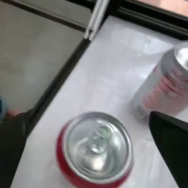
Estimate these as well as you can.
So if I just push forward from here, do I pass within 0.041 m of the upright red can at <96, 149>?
yep
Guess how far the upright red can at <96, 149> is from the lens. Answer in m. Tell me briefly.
Somewhere near 0.128 m.
